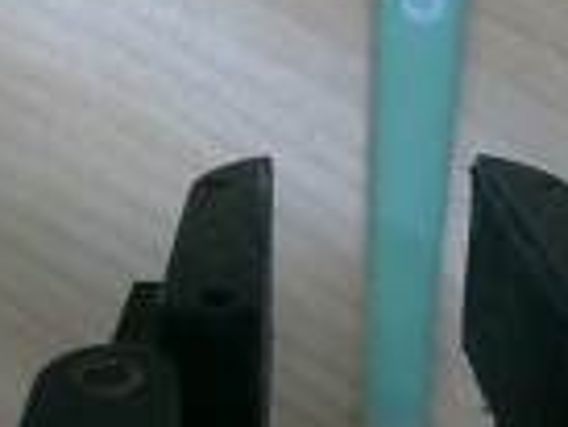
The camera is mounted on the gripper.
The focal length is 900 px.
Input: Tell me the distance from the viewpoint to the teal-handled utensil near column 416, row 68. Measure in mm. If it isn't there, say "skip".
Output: 148 millimetres
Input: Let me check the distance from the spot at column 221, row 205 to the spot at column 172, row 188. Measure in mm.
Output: 58 millimetres
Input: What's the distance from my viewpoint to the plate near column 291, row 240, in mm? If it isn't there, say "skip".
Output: skip
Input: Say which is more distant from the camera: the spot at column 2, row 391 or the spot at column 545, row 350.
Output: the spot at column 2, row 391
